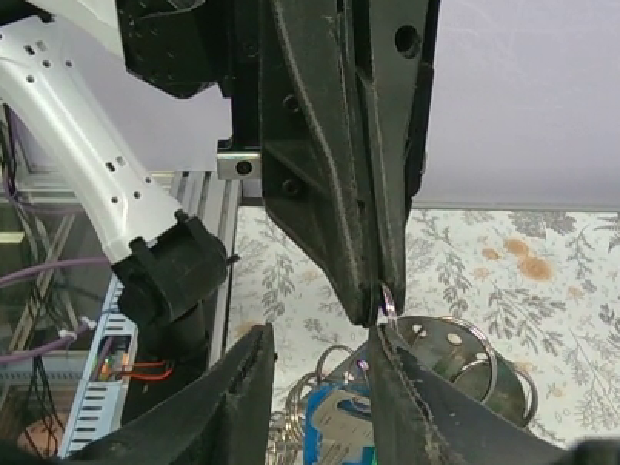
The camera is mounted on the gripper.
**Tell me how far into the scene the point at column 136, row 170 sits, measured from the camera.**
Roughly 49 cm.

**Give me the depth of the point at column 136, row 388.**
56 cm.

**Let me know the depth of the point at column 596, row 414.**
The camera is 55 cm from the point at column 596, row 414.

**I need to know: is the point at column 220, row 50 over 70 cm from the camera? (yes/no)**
No.

